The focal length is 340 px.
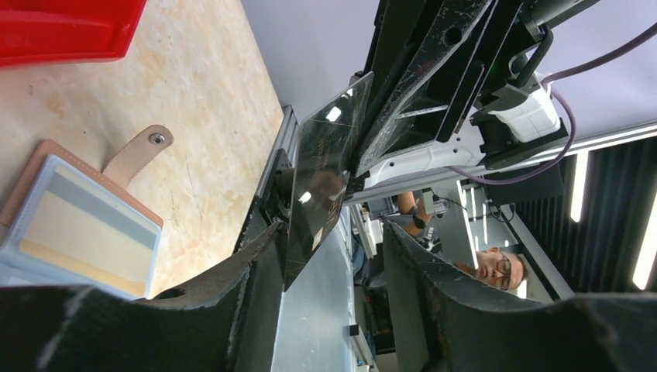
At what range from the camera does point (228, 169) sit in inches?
16.56

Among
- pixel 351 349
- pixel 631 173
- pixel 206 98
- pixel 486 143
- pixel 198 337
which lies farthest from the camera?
pixel 631 173

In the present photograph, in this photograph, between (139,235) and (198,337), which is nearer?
(198,337)

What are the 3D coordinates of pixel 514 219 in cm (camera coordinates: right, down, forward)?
(229.9, 43.0, 423.1)

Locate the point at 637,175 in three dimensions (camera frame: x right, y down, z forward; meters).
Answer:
(2.578, -0.088, 2.813)

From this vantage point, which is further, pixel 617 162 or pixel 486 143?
pixel 617 162

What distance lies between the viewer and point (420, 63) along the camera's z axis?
0.160 m

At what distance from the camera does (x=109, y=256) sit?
20.8 centimetres

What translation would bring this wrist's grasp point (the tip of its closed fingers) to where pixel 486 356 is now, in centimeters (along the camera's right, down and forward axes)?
(2.5, 0.9, -9.5)

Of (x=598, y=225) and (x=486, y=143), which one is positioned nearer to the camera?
(x=486, y=143)

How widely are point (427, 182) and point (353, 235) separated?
2.016 feet

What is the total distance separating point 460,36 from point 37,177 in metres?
0.232

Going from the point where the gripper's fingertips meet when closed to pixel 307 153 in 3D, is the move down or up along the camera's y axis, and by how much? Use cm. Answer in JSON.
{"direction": "up", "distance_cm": 3.0}

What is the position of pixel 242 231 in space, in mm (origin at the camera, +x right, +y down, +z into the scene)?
(-114, 56, 416)

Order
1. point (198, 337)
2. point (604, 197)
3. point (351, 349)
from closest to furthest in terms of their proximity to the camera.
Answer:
point (198, 337)
point (351, 349)
point (604, 197)

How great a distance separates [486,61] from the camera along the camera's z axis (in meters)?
0.190

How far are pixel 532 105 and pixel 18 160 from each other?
1.495ft

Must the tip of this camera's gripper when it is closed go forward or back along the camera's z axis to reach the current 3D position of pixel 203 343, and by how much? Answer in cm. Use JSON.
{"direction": "back", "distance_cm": 9.6}

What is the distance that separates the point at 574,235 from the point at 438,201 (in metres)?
3.283

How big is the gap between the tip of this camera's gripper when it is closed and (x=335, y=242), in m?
0.804

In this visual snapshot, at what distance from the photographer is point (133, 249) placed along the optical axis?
22.9 centimetres

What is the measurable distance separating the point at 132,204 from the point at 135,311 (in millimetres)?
238

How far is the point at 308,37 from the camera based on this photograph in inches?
28.83

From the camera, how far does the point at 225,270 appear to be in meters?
0.091

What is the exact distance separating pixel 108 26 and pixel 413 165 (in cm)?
41.2

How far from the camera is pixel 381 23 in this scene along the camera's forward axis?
17.4 cm

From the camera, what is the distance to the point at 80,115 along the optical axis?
22.2 centimetres
